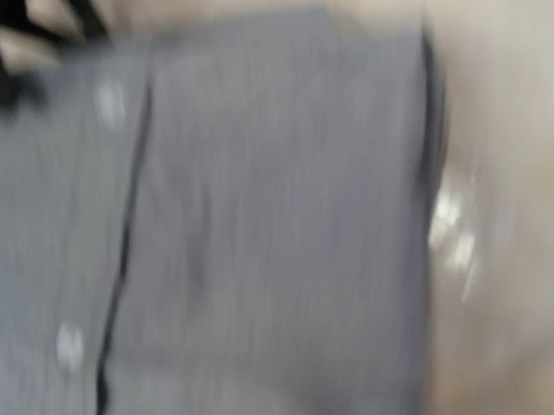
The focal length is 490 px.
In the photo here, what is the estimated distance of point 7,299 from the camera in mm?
170

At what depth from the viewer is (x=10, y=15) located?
0.737 feet

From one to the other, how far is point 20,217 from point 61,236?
25 mm

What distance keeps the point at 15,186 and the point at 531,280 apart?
19.2cm

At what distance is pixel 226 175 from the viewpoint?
0.526ft

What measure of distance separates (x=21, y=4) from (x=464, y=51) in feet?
0.696

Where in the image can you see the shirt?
(301, 223)

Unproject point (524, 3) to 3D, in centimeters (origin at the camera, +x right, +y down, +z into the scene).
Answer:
(9.4, -7.8, 16.9)

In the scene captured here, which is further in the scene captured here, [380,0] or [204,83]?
[380,0]

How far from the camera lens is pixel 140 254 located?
0.159 metres

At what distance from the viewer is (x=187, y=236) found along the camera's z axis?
159 millimetres

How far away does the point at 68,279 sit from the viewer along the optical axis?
0.532 feet

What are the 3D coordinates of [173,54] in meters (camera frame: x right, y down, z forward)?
(-0.037, -0.054, 0.170)

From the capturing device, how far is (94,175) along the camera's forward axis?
0.169 metres

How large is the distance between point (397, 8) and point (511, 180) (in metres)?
0.083

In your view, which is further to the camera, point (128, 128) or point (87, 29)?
point (87, 29)

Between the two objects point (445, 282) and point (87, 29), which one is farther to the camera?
point (87, 29)

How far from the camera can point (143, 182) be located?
16.4 cm
